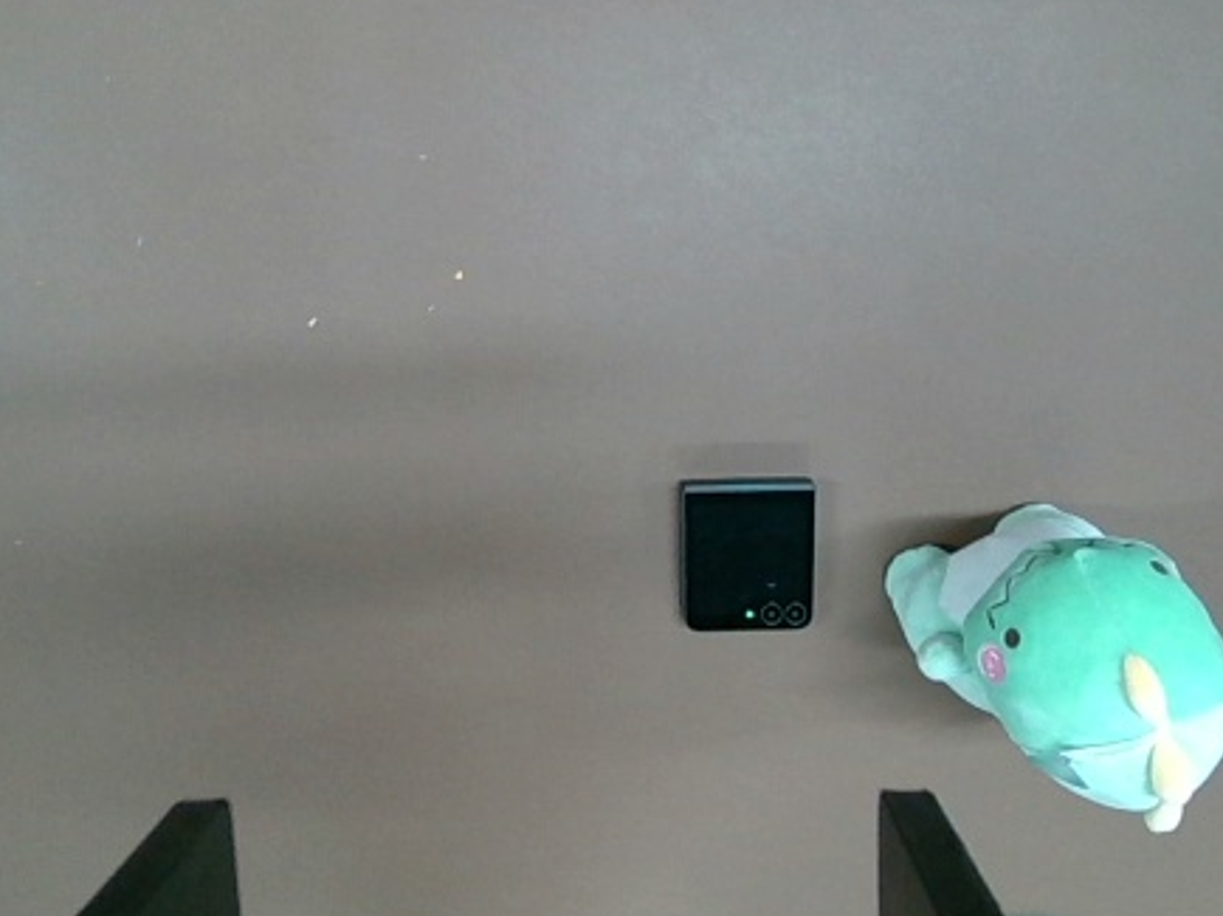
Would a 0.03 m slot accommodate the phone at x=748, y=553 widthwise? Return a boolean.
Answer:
false
